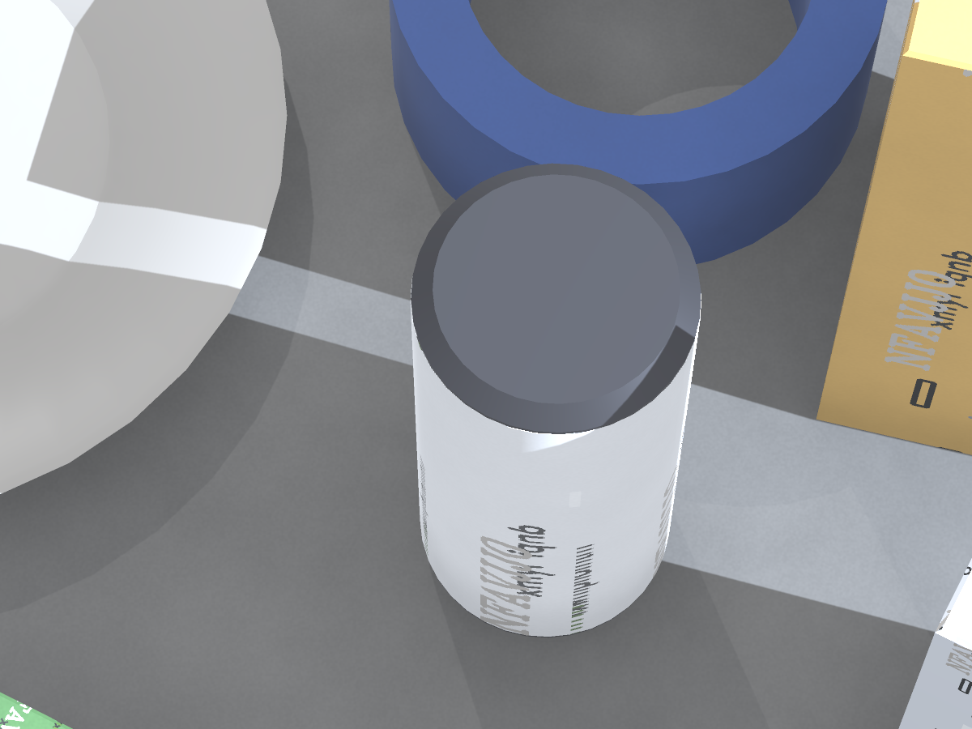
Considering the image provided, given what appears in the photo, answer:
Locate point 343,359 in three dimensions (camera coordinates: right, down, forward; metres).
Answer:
(-0.031, -0.001, 0.836)

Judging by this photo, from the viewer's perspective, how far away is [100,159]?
0.848m

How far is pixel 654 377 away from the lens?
69.3 cm

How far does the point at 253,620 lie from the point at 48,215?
0.103 m

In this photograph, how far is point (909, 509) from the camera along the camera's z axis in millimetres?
824

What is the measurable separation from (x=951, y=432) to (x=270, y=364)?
14.8cm

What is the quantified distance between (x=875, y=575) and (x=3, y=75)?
22.3 centimetres

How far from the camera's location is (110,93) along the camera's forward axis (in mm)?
853

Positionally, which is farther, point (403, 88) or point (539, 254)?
point (403, 88)

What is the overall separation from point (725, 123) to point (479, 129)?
5.1 cm

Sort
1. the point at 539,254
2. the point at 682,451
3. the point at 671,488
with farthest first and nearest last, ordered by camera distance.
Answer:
the point at 682,451, the point at 671,488, the point at 539,254

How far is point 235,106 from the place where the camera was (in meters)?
0.842

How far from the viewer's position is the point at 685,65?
86.1cm

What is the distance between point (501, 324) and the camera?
694 mm

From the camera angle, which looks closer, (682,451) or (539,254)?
(539,254)

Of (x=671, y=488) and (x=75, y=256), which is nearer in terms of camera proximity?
(x=671, y=488)

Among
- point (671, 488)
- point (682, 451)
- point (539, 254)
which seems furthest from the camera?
point (682, 451)

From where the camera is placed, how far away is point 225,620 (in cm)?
81.4

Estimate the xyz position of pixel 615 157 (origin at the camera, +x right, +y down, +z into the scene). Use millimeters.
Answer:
(27, -43, 800)

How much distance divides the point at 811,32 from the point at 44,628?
205mm

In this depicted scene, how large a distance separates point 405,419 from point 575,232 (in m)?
0.139

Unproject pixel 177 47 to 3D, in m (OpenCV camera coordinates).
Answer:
(-0.068, -0.070, 0.850)

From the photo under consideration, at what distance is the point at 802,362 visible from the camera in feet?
2.741
